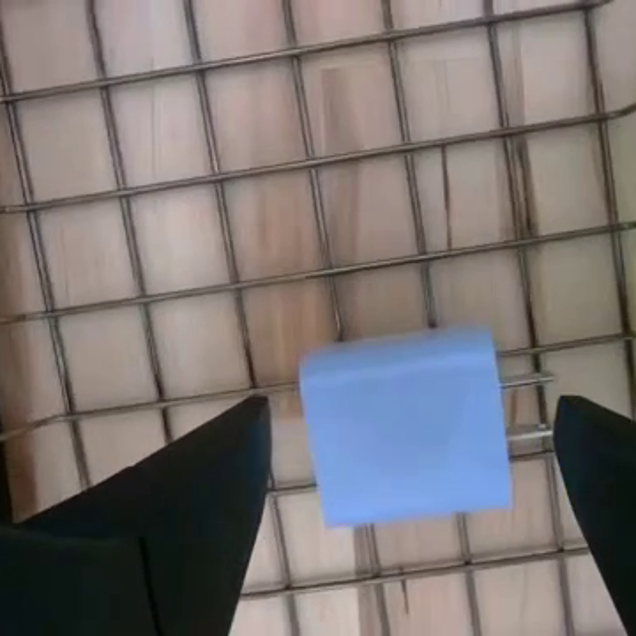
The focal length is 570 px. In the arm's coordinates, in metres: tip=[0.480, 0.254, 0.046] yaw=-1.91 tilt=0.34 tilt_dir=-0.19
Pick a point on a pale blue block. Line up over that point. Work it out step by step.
Pale blue block: at (403, 426)
Going straight down, the gripper lands at: (416, 409)
Offset right in the picture: about -0.003 m
Offset up in the picture: about -0.003 m
Picture right, in the arm's axes = (cos(yaw), sin(yaw)) = (cos(-1.91), sin(-1.91)) = (-0.333, -0.943)
Picture up, in the arm's axes = (-sin(yaw), cos(yaw)) = (0.943, -0.333)
Move = offset right * picture right + offset up * picture up = -0.003 * (-0.333, -0.943) + (-0.003) * (0.943, -0.333) = (-0.002, 0.004) m
New position = tip + move = (0.480, 0.254) + (-0.002, 0.004) = (0.478, 0.258) m
Length of the move = sqrt((-0.002)^2 + 0.004^2) = 0.004 m
Lined up to begin with (within 0.02 m)? 0.004 < 0.02, so yes
